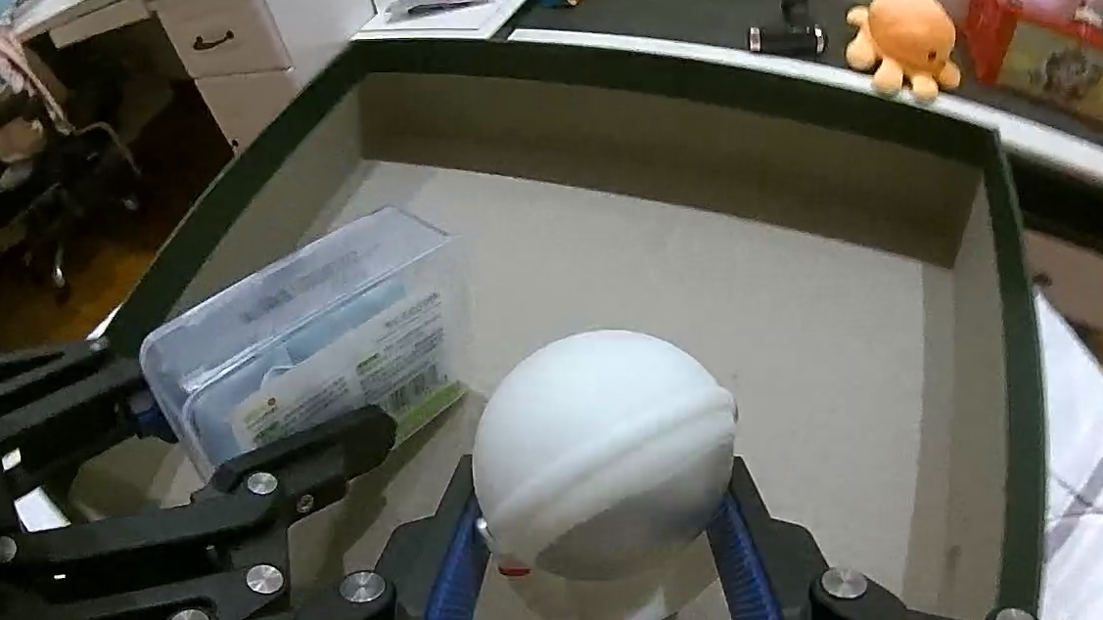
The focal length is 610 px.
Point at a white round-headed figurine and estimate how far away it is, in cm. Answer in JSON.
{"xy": [607, 439], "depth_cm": 8.2}
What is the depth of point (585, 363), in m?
0.090
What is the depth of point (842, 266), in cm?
20.8
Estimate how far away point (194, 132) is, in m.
1.616
